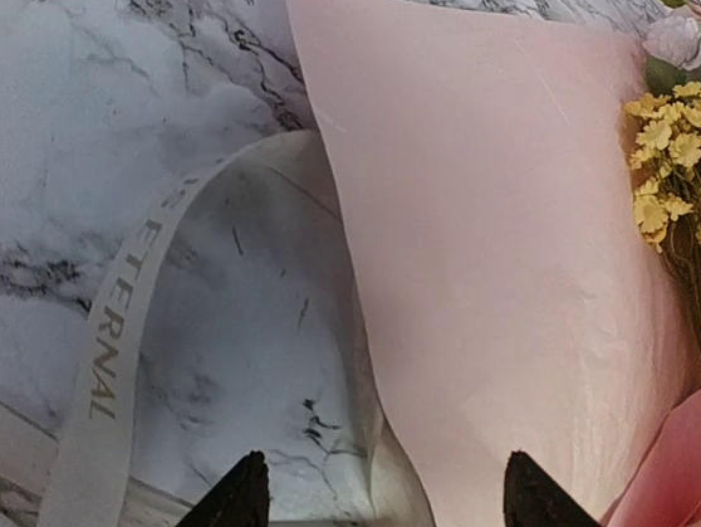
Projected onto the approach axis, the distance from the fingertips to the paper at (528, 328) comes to 81 mm.
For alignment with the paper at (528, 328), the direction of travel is right.
